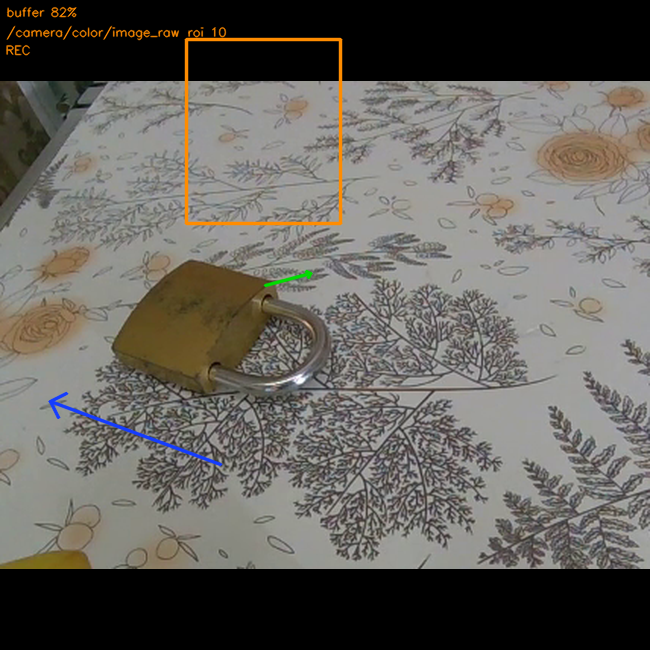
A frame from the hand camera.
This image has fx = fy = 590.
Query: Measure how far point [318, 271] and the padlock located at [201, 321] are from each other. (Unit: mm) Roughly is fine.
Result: About 56 mm
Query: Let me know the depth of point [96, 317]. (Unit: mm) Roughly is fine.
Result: About 246 mm
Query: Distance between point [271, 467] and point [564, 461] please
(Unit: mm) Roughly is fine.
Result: About 88 mm
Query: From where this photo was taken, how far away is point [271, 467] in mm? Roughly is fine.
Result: About 183 mm
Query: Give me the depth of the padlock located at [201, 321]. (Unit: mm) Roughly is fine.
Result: About 206 mm
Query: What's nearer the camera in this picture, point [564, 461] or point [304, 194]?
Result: Point [564, 461]
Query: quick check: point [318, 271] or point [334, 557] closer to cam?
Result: Point [334, 557]
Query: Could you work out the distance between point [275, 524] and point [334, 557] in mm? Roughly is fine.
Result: About 21 mm
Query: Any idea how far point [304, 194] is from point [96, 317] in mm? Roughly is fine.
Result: About 105 mm
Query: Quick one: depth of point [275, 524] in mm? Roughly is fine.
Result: About 170 mm
